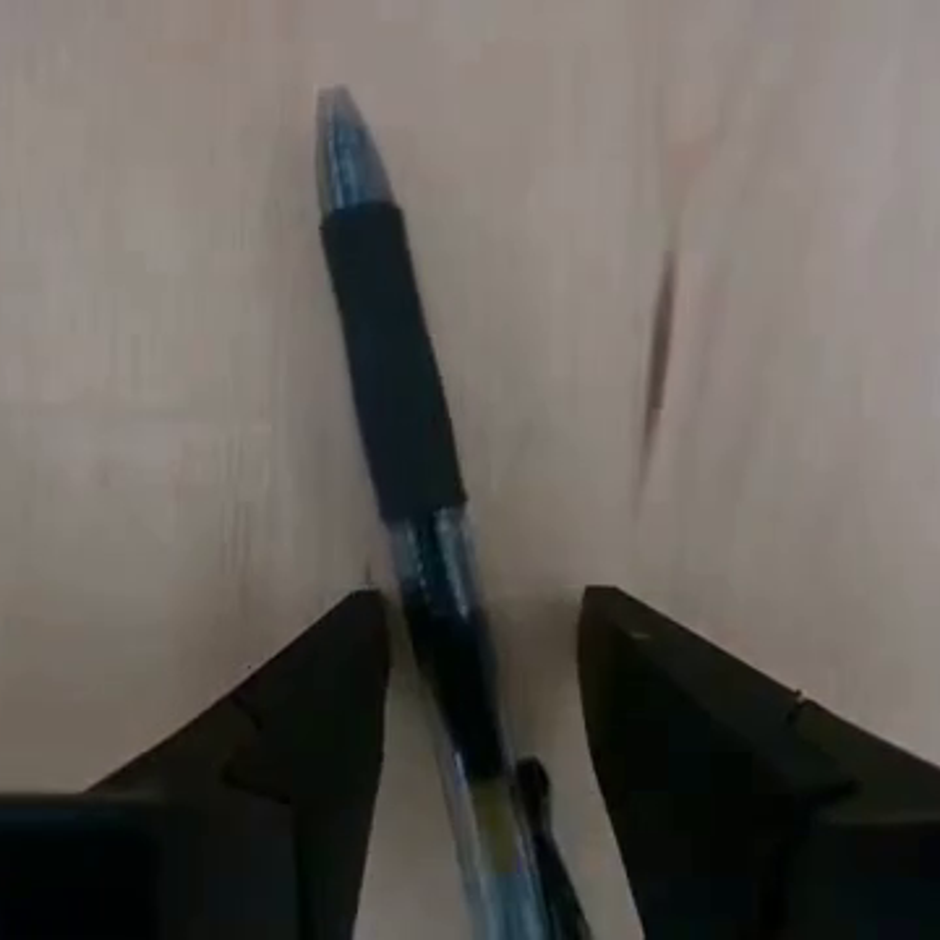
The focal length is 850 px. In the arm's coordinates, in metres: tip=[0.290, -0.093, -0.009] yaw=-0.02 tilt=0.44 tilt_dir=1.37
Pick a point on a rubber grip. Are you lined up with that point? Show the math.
Rubber grip: at (408, 442)
Spot straight below the gripper: (461, 626)
Gap right in the picture ≈ -0.007 m
Gap up in the picture ≈ 0.023 m
Picture right, in the arm's axes = (cos(yaw), sin(yaw)) = (cos(-0.02), sin(-0.02)) = (1.000, -0.020)
Picture up, in the arm's axes = (-sin(yaw), cos(yaw)) = (0.020, 1.000)
Move = gap right × picture right + gap up × picture up = -0.007 × (1.000, -0.020) + 0.023 × (0.020, 1.000) = (-0.007, 0.023) m
Goal = tip + move = (0.290, -0.093) + (-0.007, 0.023) = (0.283, -0.070) m
Distance to move = √((-0.007)² + 0.023²) = 0.024 m
Lined up (within 0.02 m)? 0.024 ≥ 0.02, so no
